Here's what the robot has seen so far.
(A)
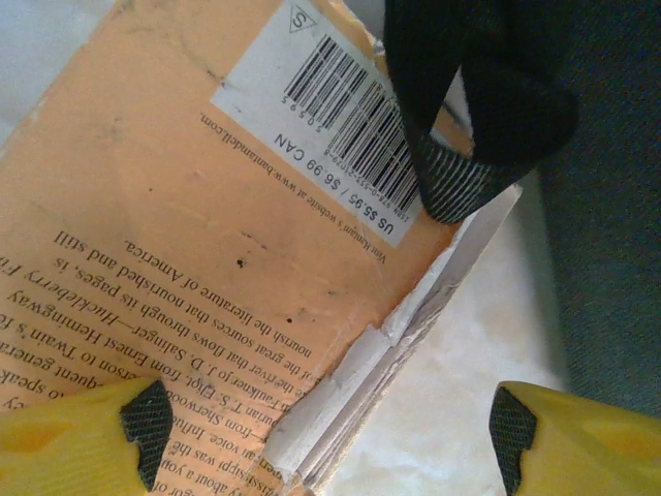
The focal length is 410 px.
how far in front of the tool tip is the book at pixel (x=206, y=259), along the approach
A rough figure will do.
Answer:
16mm more.
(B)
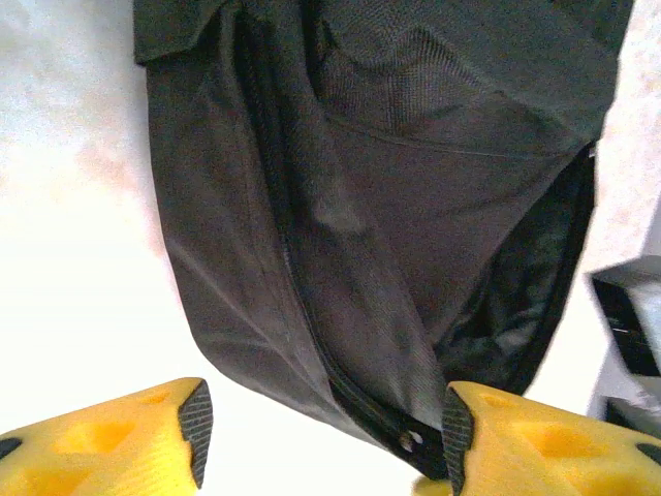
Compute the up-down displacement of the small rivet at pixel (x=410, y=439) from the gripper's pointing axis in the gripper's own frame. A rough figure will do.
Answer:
Moving 60mm down aligns it.
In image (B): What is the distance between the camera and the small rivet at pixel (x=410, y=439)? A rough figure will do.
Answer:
154mm, roughly.
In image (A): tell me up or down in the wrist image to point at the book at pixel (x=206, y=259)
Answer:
Should be up.
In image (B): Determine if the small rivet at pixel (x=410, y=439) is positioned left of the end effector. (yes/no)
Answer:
no
